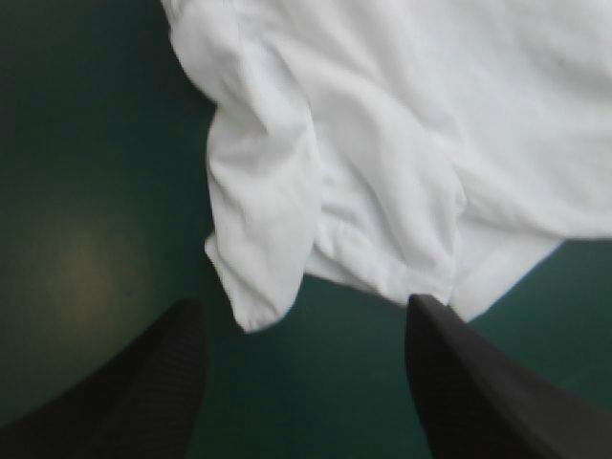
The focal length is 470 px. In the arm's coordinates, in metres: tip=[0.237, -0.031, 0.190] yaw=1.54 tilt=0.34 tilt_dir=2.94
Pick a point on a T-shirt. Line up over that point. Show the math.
T-shirt: pixel (382, 142)
Spot straight below the gripper: (292, 268)
Error right in the image ≈ 0.048 m
Error up in the image ≈ 0.060 m
Image right, in the arm's axes = (cos(yaw), sin(yaw)) = (cos(1.54), sin(1.54)) = (0.031, 1.000)
Image up, in the arm's axes = (-sin(yaw), cos(yaw)) = (-1.000, 0.031)
Move = error right · image right + error up · image up = 0.048 · (0.031, 1.000) + 0.060 · (-1.000, 0.031) = (-0.059, 0.050) m
Target = tip + move = (0.237, -0.031) + (-0.059, 0.050) = (0.178, 0.019) m
Length of the move = √((-0.059)² + 0.050²) = 0.077 m
Lined up before moving (within 0.02 m)? 0.077 ≥ 0.02, so no
